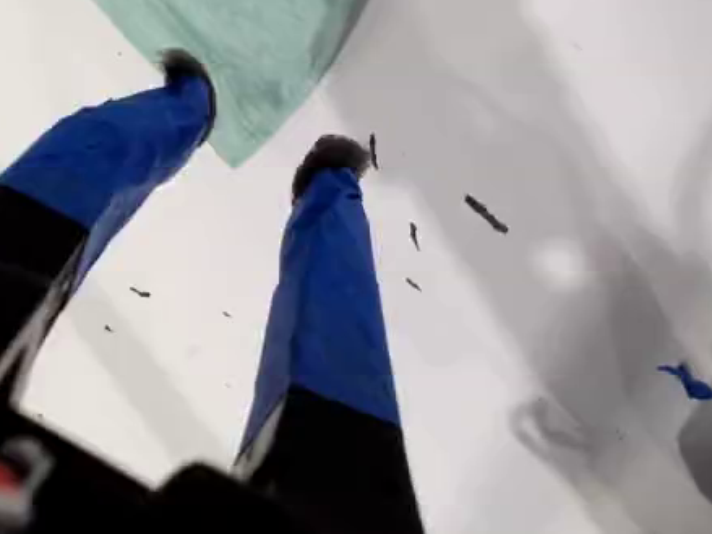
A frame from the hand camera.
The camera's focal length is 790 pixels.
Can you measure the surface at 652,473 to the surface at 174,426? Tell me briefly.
Just about 7.0 inches.
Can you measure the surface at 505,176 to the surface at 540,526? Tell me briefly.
Just about 4.4 inches.
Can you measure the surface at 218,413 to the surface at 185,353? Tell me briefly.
Just about 1.0 inches.
